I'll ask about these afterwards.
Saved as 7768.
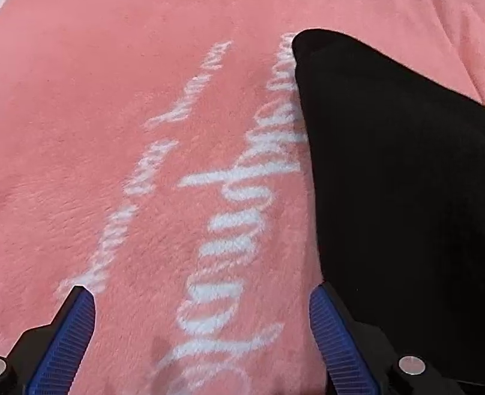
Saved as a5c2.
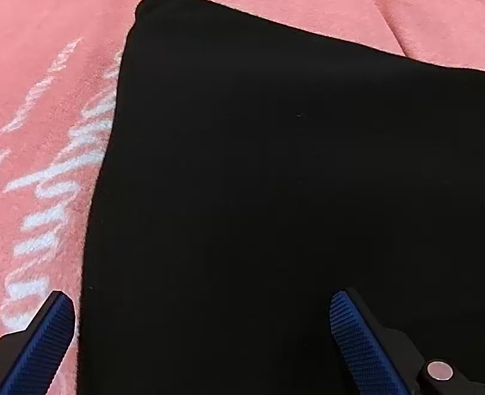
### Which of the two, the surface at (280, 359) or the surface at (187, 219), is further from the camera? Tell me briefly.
The surface at (187, 219) is the more distant one.

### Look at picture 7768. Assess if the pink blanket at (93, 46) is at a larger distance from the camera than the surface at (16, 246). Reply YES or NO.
YES

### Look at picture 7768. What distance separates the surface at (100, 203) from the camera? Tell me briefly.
0.181 metres, roughly.

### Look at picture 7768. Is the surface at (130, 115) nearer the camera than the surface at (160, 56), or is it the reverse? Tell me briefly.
The surface at (130, 115) is closer to the camera.

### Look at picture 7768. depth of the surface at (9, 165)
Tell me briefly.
About 0.190 metres from the camera.

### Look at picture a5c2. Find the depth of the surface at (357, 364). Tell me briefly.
The camera is 0.088 metres from the surface at (357, 364).

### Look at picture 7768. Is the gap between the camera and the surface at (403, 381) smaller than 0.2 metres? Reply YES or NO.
YES

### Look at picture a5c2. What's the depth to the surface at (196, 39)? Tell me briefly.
Its depth is about 0.166 metres.

